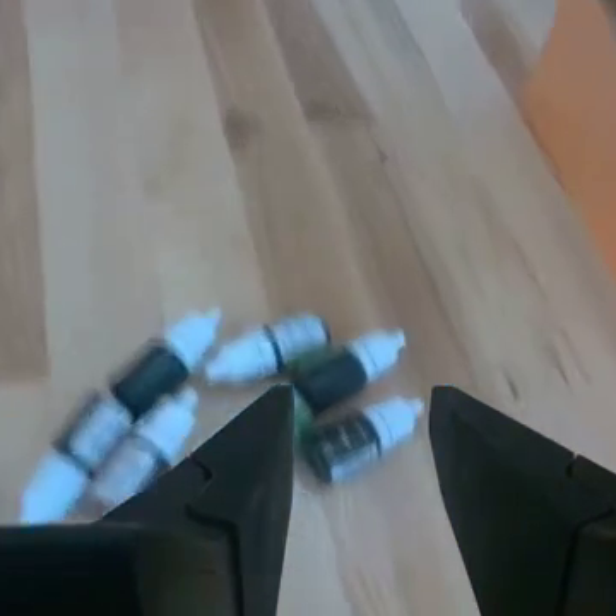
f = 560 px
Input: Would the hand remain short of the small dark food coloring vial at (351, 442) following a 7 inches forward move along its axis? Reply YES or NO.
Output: NO
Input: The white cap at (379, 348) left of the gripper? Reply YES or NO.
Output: NO
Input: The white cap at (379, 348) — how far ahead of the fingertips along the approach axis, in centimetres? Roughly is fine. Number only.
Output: 10
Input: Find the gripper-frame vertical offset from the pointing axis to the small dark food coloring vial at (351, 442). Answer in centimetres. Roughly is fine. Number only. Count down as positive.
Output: 6
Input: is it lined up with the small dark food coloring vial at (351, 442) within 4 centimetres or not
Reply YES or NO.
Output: NO
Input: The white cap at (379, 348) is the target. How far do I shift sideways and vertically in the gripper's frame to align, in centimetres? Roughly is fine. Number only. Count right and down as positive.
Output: [2, 3]
